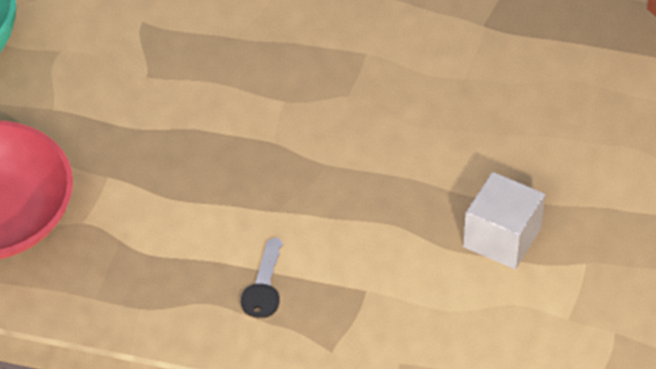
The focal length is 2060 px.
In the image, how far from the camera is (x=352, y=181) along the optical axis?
1.100 metres

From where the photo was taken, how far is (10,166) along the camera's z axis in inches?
43.30

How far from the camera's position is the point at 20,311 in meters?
1.050

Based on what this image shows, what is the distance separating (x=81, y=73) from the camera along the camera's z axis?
45.25 inches

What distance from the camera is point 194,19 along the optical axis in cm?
117.4

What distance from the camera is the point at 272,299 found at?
3.445 feet

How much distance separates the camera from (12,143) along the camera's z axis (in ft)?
3.601

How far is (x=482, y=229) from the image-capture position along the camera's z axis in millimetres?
1052

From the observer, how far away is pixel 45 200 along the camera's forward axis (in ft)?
3.564
